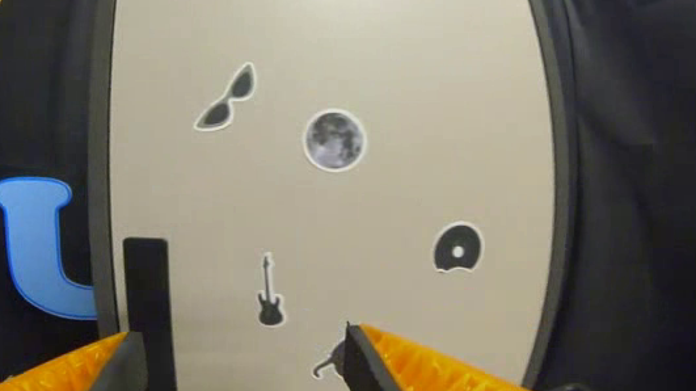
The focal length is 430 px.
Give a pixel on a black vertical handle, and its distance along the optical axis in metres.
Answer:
(150, 316), 0.275 metres

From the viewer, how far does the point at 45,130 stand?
603 mm

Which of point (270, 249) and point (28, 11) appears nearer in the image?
point (270, 249)

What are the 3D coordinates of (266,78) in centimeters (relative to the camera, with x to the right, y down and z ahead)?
(-5.4, -9.3, 28.3)

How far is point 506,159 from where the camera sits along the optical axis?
32.3 centimetres

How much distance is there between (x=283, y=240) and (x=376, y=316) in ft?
0.323

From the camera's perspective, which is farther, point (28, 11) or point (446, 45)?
point (28, 11)

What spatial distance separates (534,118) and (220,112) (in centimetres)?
24.6

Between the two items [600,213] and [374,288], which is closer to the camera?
[374,288]

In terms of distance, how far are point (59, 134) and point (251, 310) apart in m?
0.571

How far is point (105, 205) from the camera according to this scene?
0.266m

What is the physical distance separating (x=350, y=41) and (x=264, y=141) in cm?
10.4

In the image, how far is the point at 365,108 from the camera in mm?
298

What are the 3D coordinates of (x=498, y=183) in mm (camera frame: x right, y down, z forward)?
(119, -8, 323)

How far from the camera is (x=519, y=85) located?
321 mm

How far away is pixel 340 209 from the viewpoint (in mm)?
301

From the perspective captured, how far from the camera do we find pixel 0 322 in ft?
1.901

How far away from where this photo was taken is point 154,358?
0.905 feet
